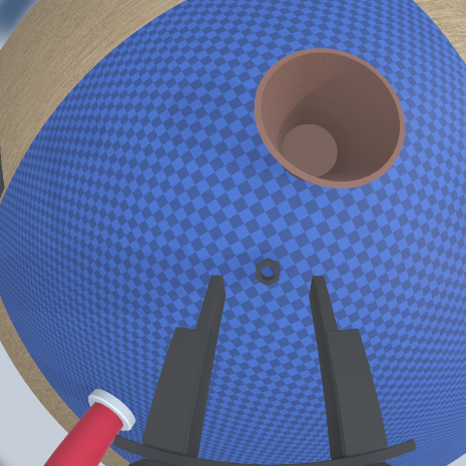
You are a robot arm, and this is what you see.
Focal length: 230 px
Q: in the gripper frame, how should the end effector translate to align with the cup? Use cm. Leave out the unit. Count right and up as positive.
4.5, 11.1

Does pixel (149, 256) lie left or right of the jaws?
left

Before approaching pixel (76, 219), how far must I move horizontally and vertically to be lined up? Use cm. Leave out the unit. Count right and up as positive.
-22.1, 2.3

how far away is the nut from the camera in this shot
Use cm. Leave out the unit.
18.9

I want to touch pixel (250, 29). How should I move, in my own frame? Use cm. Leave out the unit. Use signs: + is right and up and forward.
-1.8, 20.5, 12.5

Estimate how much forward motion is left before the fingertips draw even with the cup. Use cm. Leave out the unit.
5.7

